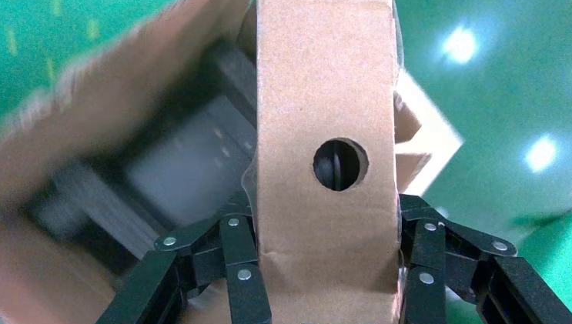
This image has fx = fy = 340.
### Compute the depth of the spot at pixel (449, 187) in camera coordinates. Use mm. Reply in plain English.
From the lens, the spot at pixel (449, 187) is about 713 millimetres away.

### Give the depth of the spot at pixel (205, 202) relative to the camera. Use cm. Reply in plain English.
From where the picture was taken, the spot at pixel (205, 202) is about 56.0 centimetres away.

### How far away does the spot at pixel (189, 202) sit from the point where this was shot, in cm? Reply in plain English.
Along the camera's viewing axis, the spot at pixel (189, 202) is 55.7 centimetres out.

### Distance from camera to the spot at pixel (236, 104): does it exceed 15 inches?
yep

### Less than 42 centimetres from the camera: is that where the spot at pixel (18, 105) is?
nope

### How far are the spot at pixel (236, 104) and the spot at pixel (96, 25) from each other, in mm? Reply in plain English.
The spot at pixel (236, 104) and the spot at pixel (96, 25) are 269 millimetres apart.

